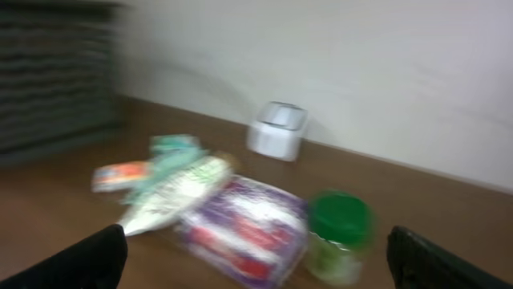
- If a robot mixed up left and right and fetched what it thought was the left one of the green-capped jar and the purple-and-white packet seen at <243, 232> in this image, which would it bring, the purple-and-white packet seen at <243, 232> or the green-capped jar?
- The green-capped jar
- If this image were projected onto a see-through screen, is the green-capped jar on the left or right for viewers on the projector's side?
- Right
